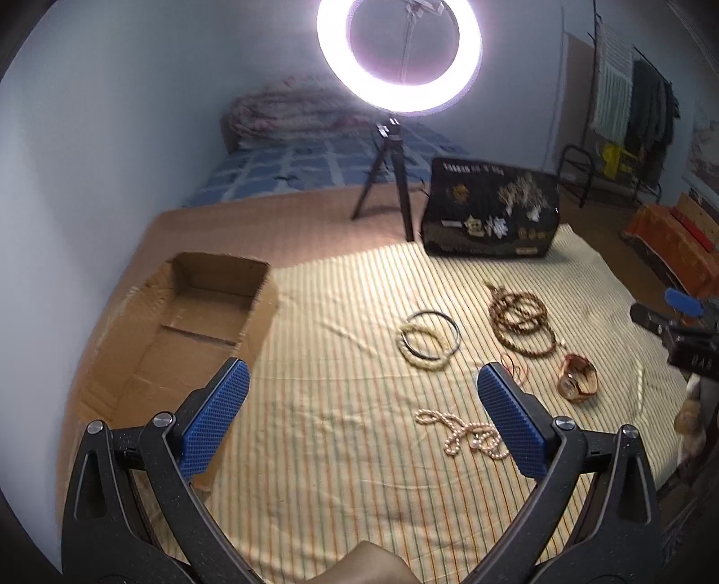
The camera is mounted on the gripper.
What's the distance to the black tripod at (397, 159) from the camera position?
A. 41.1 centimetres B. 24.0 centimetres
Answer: A
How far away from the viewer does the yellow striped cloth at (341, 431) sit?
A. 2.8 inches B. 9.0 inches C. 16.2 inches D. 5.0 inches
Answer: B
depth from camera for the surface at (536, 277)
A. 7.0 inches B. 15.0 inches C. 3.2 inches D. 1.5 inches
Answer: B
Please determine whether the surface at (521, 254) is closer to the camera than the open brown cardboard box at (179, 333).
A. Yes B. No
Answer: B
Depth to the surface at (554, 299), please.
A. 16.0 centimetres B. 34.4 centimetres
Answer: B
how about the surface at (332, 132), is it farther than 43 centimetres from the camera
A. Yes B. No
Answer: A
